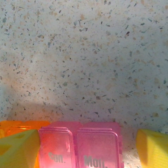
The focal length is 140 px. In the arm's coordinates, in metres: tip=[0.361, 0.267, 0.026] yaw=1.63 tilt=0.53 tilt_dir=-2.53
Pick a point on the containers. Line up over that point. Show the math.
Containers: pixel (79, 147)
Where the gripper would land: (87, 136)
Offset right in the picture ≈ -0.002 m
Offset up in the picture ≈ -0.004 m
Picture right, in the arm's axes = (cos(yaw), sin(yaw)) = (cos(1.63), sin(1.63)) = (-0.059, 0.998)
Picture up, in the arm's axes = (-sin(yaw), cos(yaw)) = (-0.998, -0.059)
Move = offset right × picture right + offset up × picture up = -0.002 × (-0.059, 0.998) + (-0.004) × (-0.998, -0.059) = (0.004, -0.002) m
New position = tip + move = (0.361, 0.267) + (0.004, -0.002) = (0.365, 0.265) m
Distance to move = √(0.004² + (-0.002)²) = 0.004 m
Lined up already (within 0.02 m)? 0.004 < 0.02, so yes
